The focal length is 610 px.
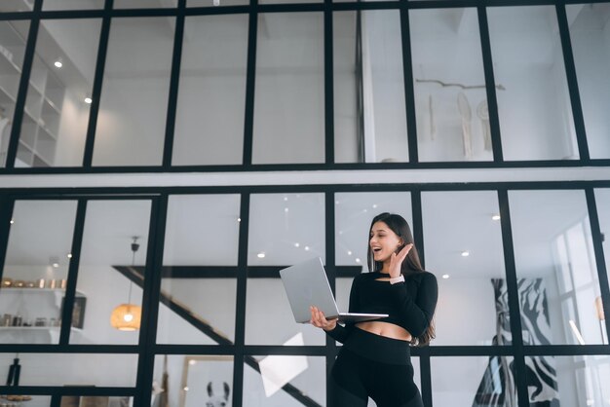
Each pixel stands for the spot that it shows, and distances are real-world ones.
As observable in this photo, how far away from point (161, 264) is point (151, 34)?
1.59 metres

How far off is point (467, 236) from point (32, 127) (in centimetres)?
280

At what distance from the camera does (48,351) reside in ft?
11.5

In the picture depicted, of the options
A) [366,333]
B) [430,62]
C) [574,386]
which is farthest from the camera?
[430,62]

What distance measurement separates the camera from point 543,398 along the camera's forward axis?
127 inches

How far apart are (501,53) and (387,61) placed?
0.73 metres

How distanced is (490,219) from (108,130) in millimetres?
2432

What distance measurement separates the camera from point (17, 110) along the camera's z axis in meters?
3.96

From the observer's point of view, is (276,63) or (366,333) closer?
(366,333)

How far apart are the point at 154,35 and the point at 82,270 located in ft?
5.35

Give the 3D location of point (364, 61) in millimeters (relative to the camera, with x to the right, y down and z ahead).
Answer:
(385, -910, 3902)

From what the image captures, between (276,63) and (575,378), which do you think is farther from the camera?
(276,63)

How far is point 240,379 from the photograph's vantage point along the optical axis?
132 inches

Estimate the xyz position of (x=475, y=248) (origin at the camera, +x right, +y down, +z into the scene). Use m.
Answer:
(0.97, 0.26, 3.48)

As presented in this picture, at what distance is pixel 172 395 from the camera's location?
11.0 feet

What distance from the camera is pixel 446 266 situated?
3.45m

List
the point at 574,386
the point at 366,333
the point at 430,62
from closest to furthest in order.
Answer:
the point at 366,333 → the point at 574,386 → the point at 430,62

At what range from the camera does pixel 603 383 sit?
3236 mm

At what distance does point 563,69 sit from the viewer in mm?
3852

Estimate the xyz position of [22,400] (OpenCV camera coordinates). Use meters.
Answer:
(-1.60, 1.12, 3.45)

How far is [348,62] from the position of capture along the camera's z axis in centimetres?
394

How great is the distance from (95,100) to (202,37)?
0.82 m

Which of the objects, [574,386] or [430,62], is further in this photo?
[430,62]
